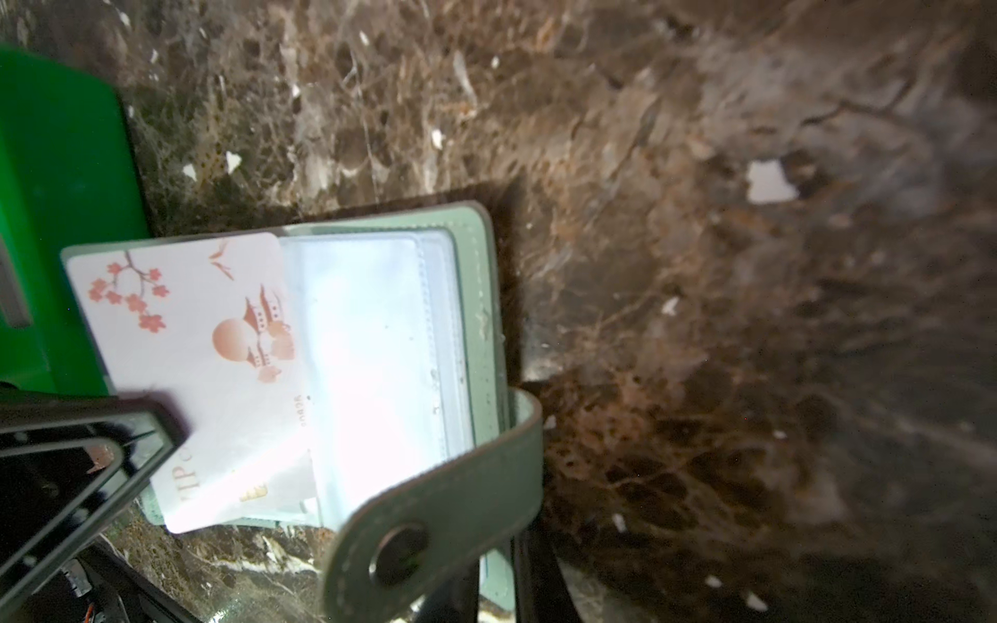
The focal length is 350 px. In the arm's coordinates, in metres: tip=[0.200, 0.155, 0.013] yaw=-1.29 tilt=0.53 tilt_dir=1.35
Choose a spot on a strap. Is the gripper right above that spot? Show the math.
Strap: pixel (455, 511)
Where the gripper would land: (500, 509)
Error right in the image ≈ 0.009 m, after correcting for the viewing angle (in raw pixels, the point is left of the landing spot)
Error up in the image ≈ 0.029 m
Image right, in the arm's axes = (cos(yaw), sin(yaw)) = (cos(-1.29), sin(-1.29)) = (0.277, -0.961)
Image up, in the arm's axes = (-sin(yaw), cos(yaw)) = (0.961, 0.277)
Move = error right × image right + error up × image up = 0.009 × (0.277, -0.961) + 0.029 × (0.961, 0.277) = (0.030, -0.001) m
Goal = tip + move = (0.200, 0.155) + (0.030, -0.001) = (0.230, 0.154) m
Distance to move = √(0.030² + (-0.001)²) = 0.030 m
Lined up (within 0.02 m)? 0.030 ≥ 0.02, so no
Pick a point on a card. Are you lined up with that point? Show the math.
Card: pixel (185, 308)
Where the gripper would land: (500, 509)
Error right in the image ≈ -0.086 m
Error up in the image ≈ 0.053 m
Image right, in the arm's axes = (cos(yaw), sin(yaw)) = (cos(-1.29), sin(-1.29)) = (0.277, -0.961)
Image up, in the arm's axes = (-sin(yaw), cos(yaw)) = (0.961, 0.277)
Move = error right × image right + error up × image up = -0.086 × (0.277, -0.961) + 0.053 × (0.961, 0.277) = (0.027, 0.097) m
Goal = tip + move = (0.200, 0.155) + (0.027, 0.097) = (0.227, 0.252) m
Distance to move = √(0.027² + 0.097²) = 0.101 m
Lined up (within 0.02 m)? 0.101 ≥ 0.02, so no
